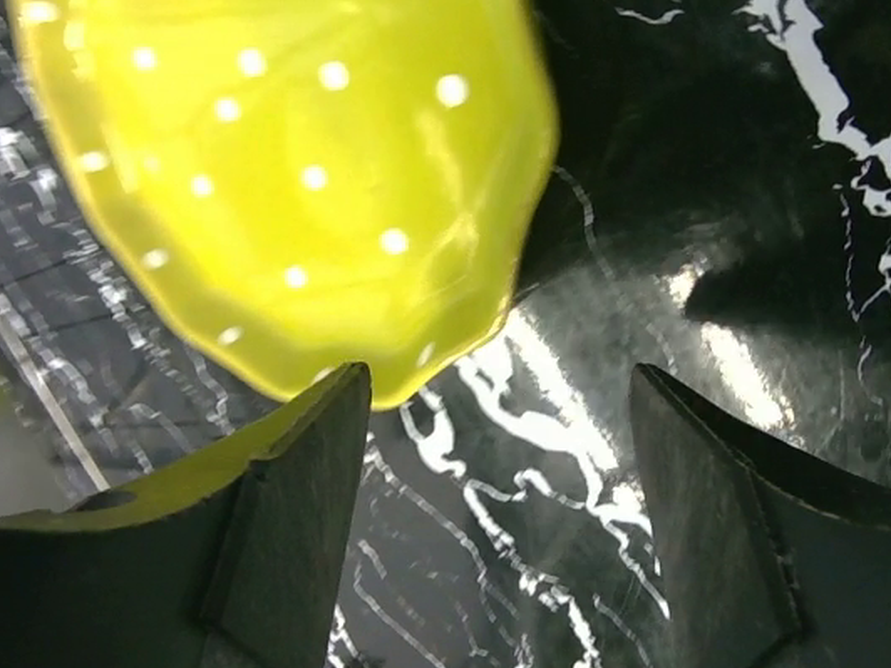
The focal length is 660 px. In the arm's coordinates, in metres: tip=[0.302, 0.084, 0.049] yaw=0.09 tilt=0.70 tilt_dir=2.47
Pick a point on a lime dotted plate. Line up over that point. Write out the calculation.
Lime dotted plate: at (288, 79)
Going straight down, the gripper lands at: (572, 317)
Gap right in the picture ≈ -0.084 m
Gap up in the picture ≈ 0.060 m
Picture right, in the arm's axes = (cos(yaw), sin(yaw)) = (cos(0.09), sin(0.09)) = (0.996, 0.090)
Picture up, in the arm's axes = (-sin(yaw), cos(yaw)) = (-0.090, 0.996)
Move = gap right * picture right + gap up * picture up = -0.084 * (0.996, 0.090) + 0.060 * (-0.090, 0.996) = (-0.089, 0.052) m
New position = tip + move = (0.302, 0.084) + (-0.089, 0.052) = (0.213, 0.136) m
Distance to move = sqrt((-0.089)^2 + 0.052^2) = 0.103 m
Lined up already (within 0.02 m)? 0.103 >= 0.02, so no
